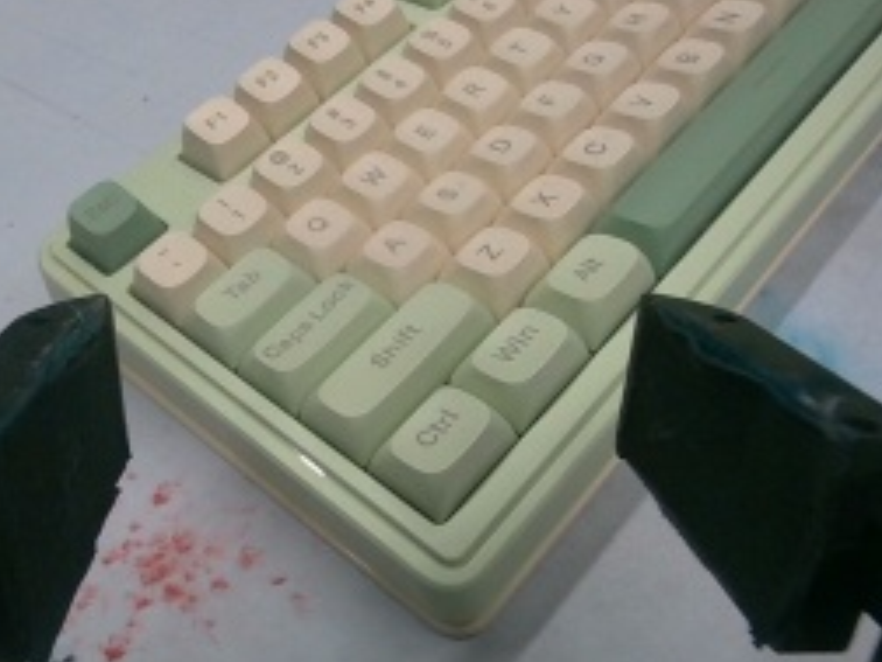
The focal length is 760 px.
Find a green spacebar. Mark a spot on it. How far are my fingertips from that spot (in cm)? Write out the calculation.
Where the fingertips would meet: at (370, 363), depth ~ 10.8 cm
Green spacebar: at (687, 183), depth ~ 15.9 cm
Ahead = object depth - fingertip depth = 15.9 - 10.8 = 5.1 cm
Right of the fingertips ~ 6.9 cm
Down from the fingertips ~ -4.0 cm
Distance = sqrt(ahead**2 + right**2 + down**2) = sqrt(5.1**2 + 6.9**2 + (-4.0)**2) = 9.5 cm
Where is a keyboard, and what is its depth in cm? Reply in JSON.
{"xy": [509, 152], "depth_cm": 17.4}
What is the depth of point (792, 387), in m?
0.08
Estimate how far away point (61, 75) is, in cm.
31.0
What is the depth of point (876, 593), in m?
0.07
